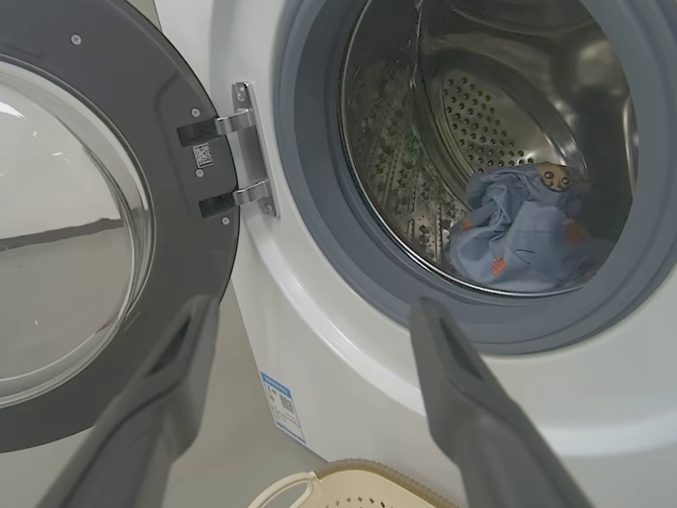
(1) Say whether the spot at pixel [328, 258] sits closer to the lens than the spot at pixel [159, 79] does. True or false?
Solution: False
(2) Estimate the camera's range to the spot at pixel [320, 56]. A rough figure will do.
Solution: 429 mm
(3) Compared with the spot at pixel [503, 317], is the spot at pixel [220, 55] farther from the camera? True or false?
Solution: True
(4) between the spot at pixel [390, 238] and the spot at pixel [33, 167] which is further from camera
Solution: The spot at pixel [390, 238]
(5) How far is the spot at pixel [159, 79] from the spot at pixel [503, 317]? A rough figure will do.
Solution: 354 mm
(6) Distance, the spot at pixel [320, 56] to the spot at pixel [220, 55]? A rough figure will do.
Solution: 103 mm
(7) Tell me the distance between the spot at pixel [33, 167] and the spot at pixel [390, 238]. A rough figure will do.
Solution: 347 mm
